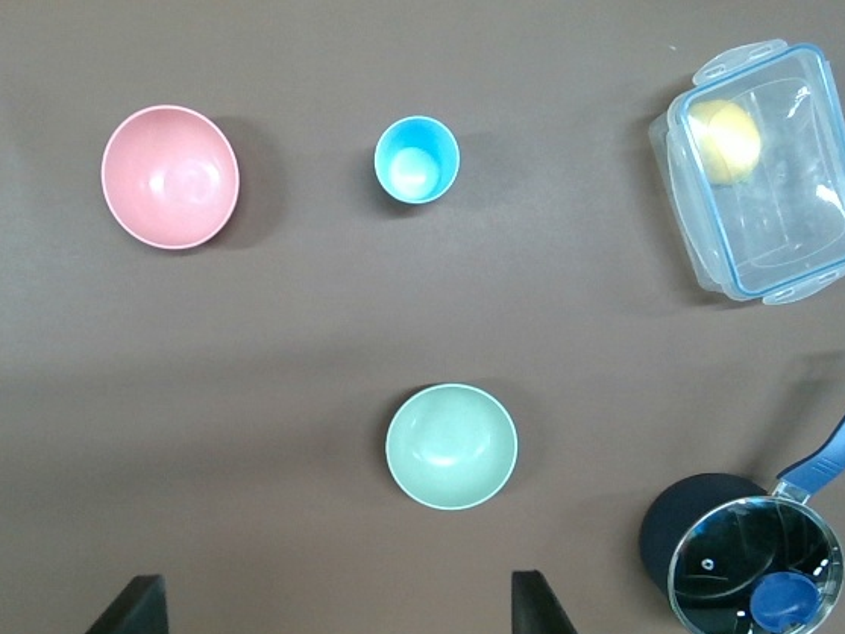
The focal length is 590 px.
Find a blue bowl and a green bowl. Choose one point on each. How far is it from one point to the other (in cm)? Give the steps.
Blue bowl: at (417, 152), depth ≈ 59.6 cm
Green bowl: at (452, 439), depth ≈ 65.2 cm
Difference across the image ≈ 30.1 cm
Depth difference = 65.2 - 59.6 = 5.6 cm
Total distance = √(difference across the image² + depth difference²) = √(30.1² + 5.6²) = 30.6 cm
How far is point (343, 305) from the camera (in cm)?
63.3
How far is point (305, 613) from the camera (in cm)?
69.6
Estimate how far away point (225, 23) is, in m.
0.59
